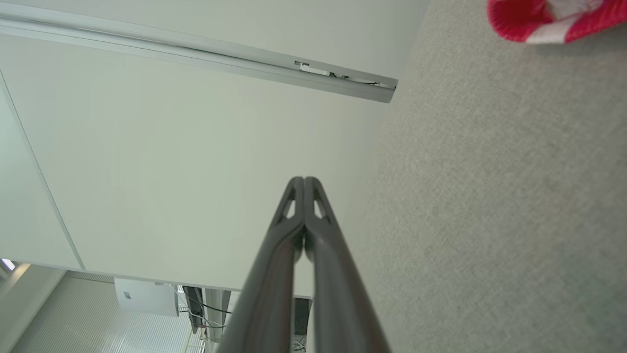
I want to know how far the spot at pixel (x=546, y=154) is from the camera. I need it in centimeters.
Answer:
Around 13.8 cm
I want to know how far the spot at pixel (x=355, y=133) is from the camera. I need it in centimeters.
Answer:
Around 74.5 cm
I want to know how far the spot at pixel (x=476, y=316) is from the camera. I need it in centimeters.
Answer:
Around 16.7 cm
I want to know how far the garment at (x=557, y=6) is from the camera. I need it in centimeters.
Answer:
Around 12.5 cm
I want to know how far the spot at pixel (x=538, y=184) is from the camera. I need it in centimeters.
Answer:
Around 14.0 cm
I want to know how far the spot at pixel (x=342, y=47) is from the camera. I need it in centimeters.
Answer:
Around 60.9 cm
